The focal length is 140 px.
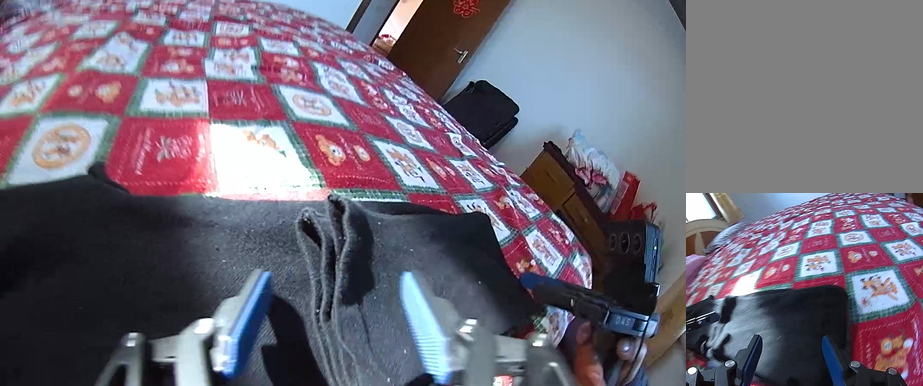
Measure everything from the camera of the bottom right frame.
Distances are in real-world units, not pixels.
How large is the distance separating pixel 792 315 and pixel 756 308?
0.251 feet

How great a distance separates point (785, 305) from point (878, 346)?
13.7 centimetres

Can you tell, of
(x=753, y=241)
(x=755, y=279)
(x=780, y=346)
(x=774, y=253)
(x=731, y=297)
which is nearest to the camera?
(x=780, y=346)

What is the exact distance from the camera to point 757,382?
14.2 cm

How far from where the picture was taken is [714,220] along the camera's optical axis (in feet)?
4.386

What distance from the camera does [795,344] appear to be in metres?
0.150

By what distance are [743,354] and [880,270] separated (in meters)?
0.221

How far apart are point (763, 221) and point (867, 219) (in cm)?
102.2

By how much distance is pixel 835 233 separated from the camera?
36.1 cm

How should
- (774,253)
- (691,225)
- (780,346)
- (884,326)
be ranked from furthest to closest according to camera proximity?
(691,225)
(774,253)
(780,346)
(884,326)

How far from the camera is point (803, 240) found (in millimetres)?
393

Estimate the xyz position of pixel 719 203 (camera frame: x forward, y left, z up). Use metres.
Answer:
(1.381, 1.189, 1.312)

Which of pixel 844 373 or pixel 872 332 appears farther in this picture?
pixel 872 332

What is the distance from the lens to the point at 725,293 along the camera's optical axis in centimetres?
34.2

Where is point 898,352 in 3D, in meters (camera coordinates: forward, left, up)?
(0.099, -0.097, -0.059)

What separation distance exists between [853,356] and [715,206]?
2.353 meters

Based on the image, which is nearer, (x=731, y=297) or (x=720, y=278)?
(x=731, y=297)

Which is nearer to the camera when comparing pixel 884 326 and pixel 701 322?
pixel 884 326

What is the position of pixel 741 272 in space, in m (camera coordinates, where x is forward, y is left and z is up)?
(0.412, 0.210, 0.062)

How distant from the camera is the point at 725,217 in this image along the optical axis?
5.013 ft

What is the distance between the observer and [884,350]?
0.110 metres

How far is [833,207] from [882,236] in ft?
1.551

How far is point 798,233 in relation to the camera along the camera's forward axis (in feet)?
1.505
